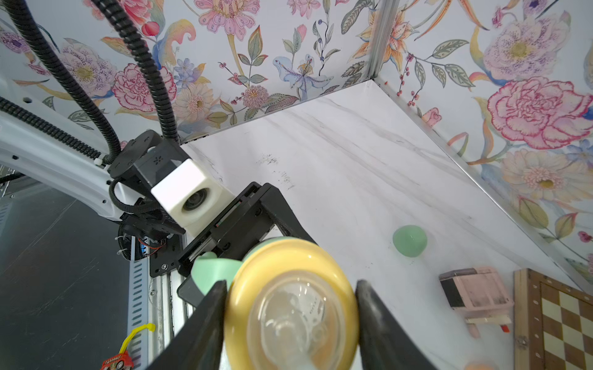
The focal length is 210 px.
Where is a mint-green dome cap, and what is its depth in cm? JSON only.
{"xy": [409, 240], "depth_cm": 41.6}
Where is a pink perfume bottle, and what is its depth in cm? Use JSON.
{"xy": [475, 295], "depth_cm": 34.8}
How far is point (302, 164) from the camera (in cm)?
58.1
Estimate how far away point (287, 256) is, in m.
0.083
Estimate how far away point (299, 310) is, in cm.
7.9
